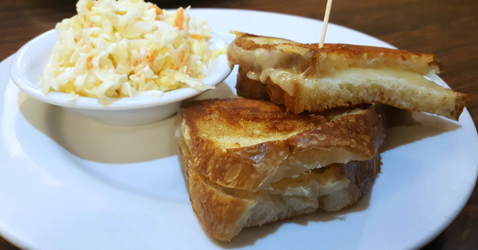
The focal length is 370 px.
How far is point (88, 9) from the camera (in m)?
0.211
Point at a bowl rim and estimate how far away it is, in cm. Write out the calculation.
Pixel: (105, 103)
Edge pixels: (12, 78), (220, 82)
Apparent size = √((220 − 12)² + (82 − 78)²) = 208 px
Actual size ≈ 10.7 cm
Depth = focal length × actual size ÷ apparent size = 370 × 10.7 ÷ 208 = 19.0 cm
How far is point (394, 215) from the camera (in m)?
0.153
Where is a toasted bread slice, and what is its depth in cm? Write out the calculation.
Pixel: (340, 76)
Edge pixels: (229, 59), (466, 95)
Apparent size = √((466 − 229)² + (95 − 59)²) = 240 px
Actual size ≈ 11.8 cm
Depth = focal length × actual size ÷ apparent size = 370 × 11.8 ÷ 240 = 18.2 cm
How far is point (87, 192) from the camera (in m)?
0.162
